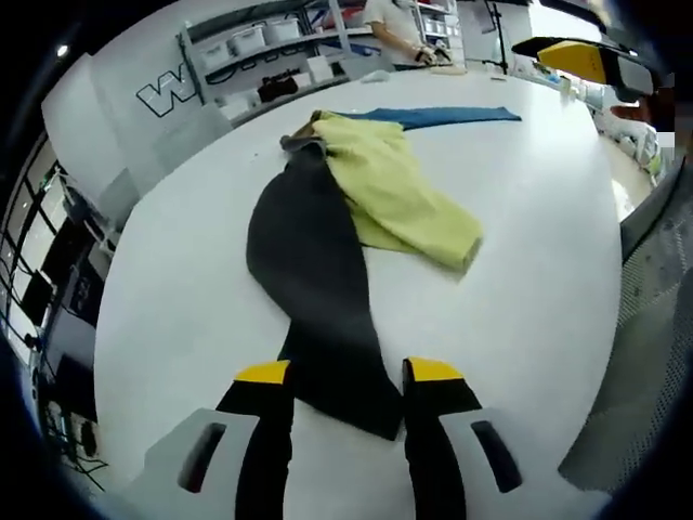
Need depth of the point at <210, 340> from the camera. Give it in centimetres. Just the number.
15.8

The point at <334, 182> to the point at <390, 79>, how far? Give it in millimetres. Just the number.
1014

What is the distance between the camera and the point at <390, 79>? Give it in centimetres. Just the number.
82.2

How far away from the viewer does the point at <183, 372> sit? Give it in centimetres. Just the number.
14.1

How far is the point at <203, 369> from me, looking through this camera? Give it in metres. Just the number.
0.141

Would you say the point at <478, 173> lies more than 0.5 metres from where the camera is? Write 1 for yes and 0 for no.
0

